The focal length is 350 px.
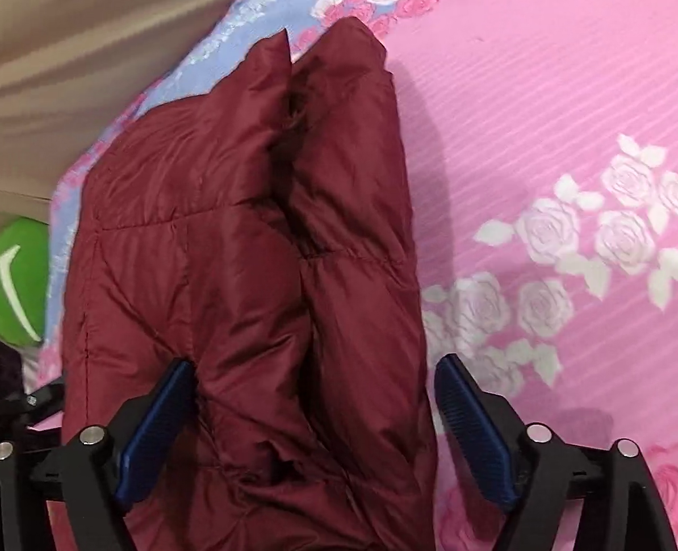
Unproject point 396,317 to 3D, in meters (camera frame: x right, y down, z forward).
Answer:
(0.018, 0.013, 0.109)

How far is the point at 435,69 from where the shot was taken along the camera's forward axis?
0.556 ft

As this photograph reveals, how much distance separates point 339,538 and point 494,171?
0.147 m

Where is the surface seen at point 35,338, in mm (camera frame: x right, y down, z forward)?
(-880, 193, 724)

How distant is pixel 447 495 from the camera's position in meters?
0.098

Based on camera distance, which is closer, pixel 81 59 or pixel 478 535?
pixel 478 535

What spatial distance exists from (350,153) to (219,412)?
0.101m

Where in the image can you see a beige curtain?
(28,31)

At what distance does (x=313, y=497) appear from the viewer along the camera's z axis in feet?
0.320

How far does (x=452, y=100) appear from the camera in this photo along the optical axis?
155 millimetres

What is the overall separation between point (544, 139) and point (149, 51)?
0.586 meters

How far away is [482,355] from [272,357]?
7.0 centimetres

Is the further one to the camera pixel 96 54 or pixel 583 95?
pixel 96 54

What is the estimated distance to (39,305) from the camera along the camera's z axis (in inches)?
26.37

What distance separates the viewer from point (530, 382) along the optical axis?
0.097 meters

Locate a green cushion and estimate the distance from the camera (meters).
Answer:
[20, 281], 0.630 meters

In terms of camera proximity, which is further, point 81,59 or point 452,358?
point 81,59

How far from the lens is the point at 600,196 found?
98 millimetres

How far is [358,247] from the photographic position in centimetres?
11.8
